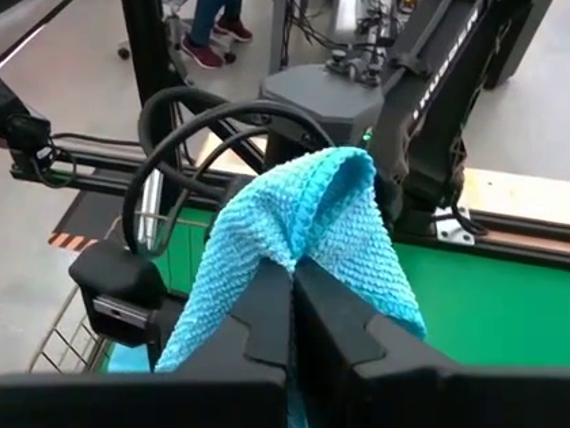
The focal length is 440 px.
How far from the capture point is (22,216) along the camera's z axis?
1745mm

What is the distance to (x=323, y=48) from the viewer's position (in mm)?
2636

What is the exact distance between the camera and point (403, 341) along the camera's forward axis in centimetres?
6.7

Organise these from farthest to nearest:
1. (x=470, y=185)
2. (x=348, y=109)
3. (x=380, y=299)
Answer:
(x=470, y=185)
(x=348, y=109)
(x=380, y=299)

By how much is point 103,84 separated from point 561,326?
245.9 centimetres

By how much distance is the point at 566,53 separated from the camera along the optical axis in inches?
117.13

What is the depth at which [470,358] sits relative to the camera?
1.821 ft

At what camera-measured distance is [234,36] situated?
2.845 meters

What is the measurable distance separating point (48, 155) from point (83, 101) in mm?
1847

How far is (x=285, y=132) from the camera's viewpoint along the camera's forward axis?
0.900 feet

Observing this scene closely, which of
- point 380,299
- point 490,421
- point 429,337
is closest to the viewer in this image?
point 490,421

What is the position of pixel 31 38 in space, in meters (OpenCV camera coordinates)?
(-1.688, -1.171, 2.752)

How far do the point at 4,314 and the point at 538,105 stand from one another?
280.2 cm

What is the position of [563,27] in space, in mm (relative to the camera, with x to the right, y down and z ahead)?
(1932, -1296, 3233)

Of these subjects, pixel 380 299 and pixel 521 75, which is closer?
pixel 380 299

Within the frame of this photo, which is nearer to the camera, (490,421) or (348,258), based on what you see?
(490,421)

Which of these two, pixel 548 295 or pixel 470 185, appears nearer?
pixel 548 295

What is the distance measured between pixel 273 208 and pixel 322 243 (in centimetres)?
1.6

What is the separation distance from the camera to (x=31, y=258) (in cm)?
160.5

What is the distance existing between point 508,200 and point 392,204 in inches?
20.31

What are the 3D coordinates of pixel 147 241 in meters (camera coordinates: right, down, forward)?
(-0.198, 0.039, 0.614)

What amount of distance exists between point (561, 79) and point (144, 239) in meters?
2.940

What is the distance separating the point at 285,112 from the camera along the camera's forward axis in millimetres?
251
